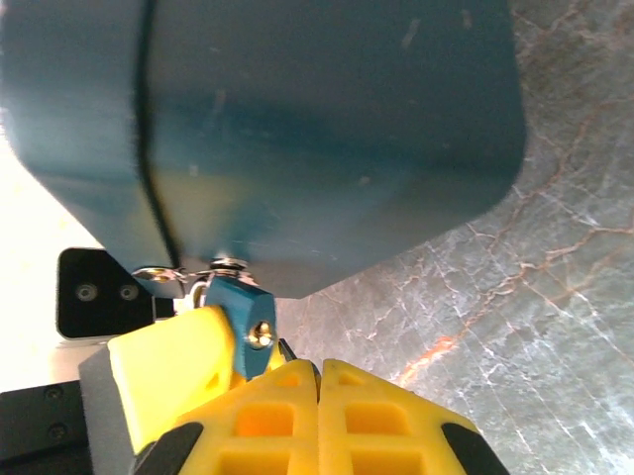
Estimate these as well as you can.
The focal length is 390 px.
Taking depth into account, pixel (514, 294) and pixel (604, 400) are 3.8 centimetres apart.
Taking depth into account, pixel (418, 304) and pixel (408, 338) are 2.2 centimetres apart.
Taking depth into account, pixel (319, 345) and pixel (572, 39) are 23.2 centimetres apart.
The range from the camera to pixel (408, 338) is 18.8 centimetres.
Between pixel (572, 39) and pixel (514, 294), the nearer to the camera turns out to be pixel (572, 39).
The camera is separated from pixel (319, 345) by 28.1 centimetres.
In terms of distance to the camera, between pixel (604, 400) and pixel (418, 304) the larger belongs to pixel (418, 304).
